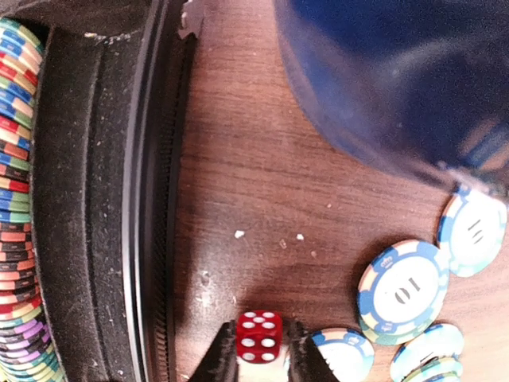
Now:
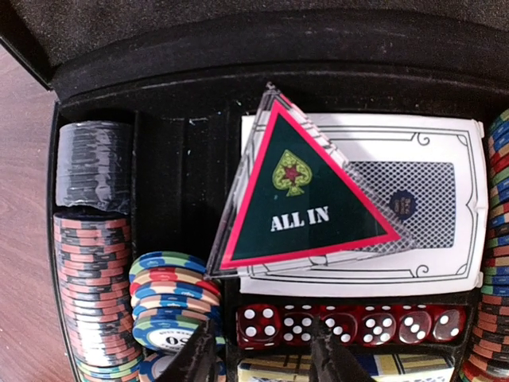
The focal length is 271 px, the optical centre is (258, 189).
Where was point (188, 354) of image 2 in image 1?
on the gripper
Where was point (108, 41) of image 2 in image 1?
out of view
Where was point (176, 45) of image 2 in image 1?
out of view
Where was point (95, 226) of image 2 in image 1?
out of view
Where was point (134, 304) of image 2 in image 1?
out of view
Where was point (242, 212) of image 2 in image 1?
out of view
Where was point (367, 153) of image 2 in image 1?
out of view
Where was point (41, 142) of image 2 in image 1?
out of view
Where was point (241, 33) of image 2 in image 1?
out of view
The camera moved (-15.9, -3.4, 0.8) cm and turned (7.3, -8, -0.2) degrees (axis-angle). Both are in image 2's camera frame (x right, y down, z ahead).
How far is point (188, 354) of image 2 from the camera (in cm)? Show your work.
In image 1: it moves with the camera, so can't triangulate
Depth ≈ 6.7 cm
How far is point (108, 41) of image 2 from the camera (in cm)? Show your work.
In image 1: out of view, so can't triangulate
Depth ≈ 9.0 cm
